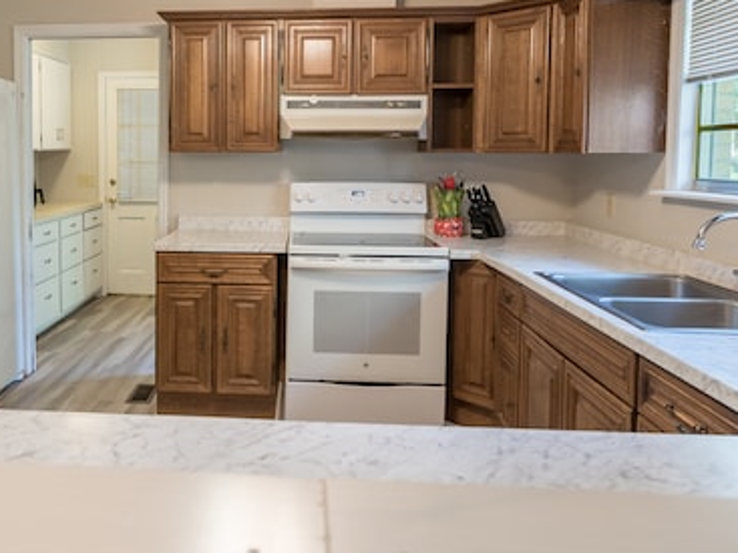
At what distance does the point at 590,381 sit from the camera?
1.96 metres

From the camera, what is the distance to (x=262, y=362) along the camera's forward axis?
319 centimetres

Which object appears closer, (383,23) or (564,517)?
(564,517)

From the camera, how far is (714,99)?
250 cm

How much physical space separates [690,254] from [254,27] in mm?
2335

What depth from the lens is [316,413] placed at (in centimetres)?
312

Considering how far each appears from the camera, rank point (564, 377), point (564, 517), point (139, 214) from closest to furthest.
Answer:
point (564, 517)
point (564, 377)
point (139, 214)

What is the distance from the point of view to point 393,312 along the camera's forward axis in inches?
121

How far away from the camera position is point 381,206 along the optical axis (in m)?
3.58

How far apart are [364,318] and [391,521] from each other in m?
2.57

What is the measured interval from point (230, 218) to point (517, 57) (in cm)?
184

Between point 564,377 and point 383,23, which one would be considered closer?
point 564,377

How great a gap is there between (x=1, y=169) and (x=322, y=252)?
1.85 metres

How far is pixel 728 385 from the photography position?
1291mm

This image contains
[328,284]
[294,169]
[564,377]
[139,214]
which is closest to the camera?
[564,377]

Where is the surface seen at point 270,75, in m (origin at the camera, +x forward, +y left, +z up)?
(3.24, 0.52, 1.06)

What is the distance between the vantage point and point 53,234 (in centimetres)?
462

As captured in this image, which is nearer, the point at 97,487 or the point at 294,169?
the point at 97,487

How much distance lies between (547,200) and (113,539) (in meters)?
3.45

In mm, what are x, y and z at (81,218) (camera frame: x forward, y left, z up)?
(5196, 2408, 497)

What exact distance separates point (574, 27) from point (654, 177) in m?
0.76

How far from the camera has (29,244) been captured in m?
3.85

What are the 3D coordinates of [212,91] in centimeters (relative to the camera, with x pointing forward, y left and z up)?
(327, 83, 99)
